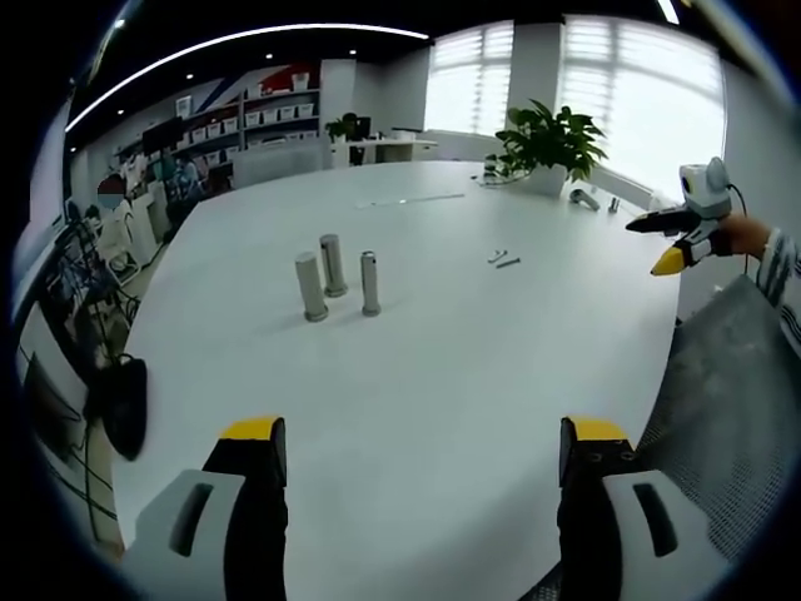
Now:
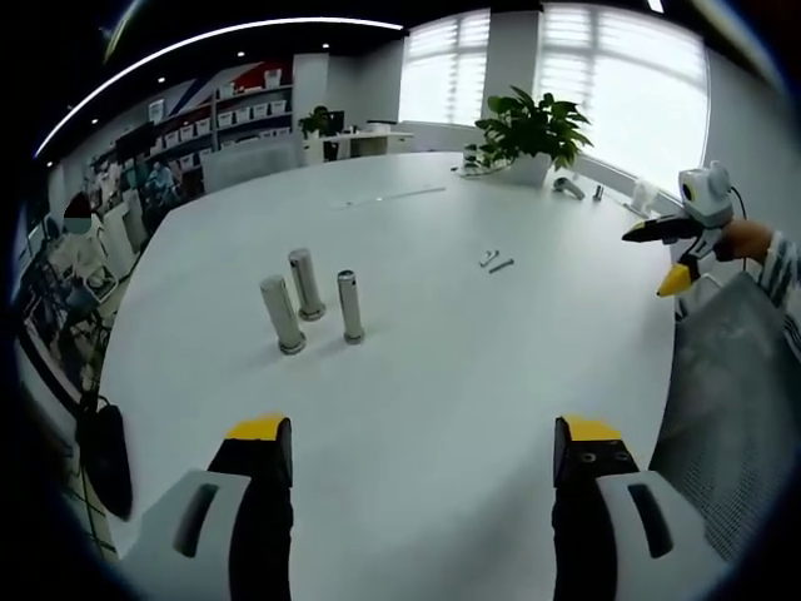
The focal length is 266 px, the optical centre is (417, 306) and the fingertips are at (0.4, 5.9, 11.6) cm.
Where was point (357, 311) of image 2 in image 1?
[375, 288]
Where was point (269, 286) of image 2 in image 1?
[303, 259]
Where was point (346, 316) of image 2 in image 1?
[365, 291]
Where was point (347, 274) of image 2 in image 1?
[369, 254]
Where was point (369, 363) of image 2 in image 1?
[383, 333]
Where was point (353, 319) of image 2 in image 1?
[371, 294]
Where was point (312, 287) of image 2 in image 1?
[338, 267]
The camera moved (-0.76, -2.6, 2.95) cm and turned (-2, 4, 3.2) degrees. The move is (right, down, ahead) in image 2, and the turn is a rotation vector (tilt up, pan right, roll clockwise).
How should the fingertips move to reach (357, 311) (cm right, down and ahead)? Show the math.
Same point in image 1: (375, 288)
Lens distortion: small
Corrected for the turn = (375, 288) rotated by (2, -4, -3.2) degrees = (354, 281)
Parallax in y = 281 - 311 = -30 px
Pixels from centre = 281 - 306 = -25 px
Depth = (focal length * move down - pixels from centre * move ahead) / parallax = (266 * (-2.6) - (-25) * 2.95) / (-30) = (-691.6 - (-73.75)) / (-30) = -617.85 / (-30) = 20.6 cm
Right of the camera: about -4.8 cm
Down from the camera: about 0.4 cm
From the fingertips = (right, down, depth) - fingertips = (-4.8, 0.4, 20.6) - (0.4, 5.9, 11.6) = (-5.2, -5.5, 9.0) cm
Is that point where the fingertips would close? no
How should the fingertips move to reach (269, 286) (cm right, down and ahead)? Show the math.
Same point in image 1: (303, 259)
Lens distortion: large, but it has little effect on this depth
Corrected for the turn = (303, 259) rotated by (2, -4, -3.2) degrees = (277, 255)
Parallax in y = 255 - 286 = -31 px
Pixels from centre = 255 - 306 = -51 px
Depth = (focal length * move down - pixels from centre * move ahead) / parallax = (266 * (-2.6) - (-51) * 2.95) / (-31) = (-691.6 - (-150.45)) / (-31) = -541.15 / (-31) = 17.5 cm
Right of the camera: about -11.0 cm
Down from the camera: about -1.5 cm
From the fingertips = (right, down, depth) - fingertips = (-11.0, -1.5, 17.5) - (0.4, 5.9, 11.6) = (-11.4, -7.4, 5.9) cm
Is that point where the fingertips would close? no
